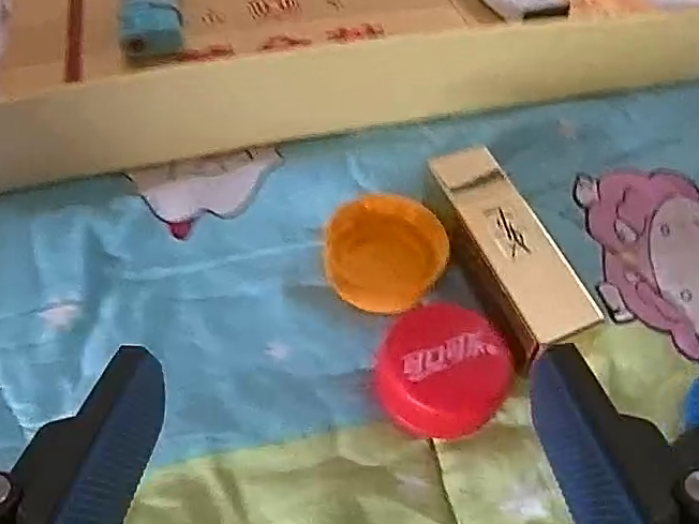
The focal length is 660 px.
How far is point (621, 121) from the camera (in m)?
0.21
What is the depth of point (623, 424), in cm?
8.8
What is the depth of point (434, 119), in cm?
20.4
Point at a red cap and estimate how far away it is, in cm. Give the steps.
Pixel: (445, 364)
Endpoints: (393, 419), (489, 323)
Size in the image = √((489 - 393)² + (419 - 323)²) = 136 px
Physical size ≈ 3.0 cm
Depth = focal length × physical size / size in the image = 660 × 3.0 / 136 = 14.6 cm
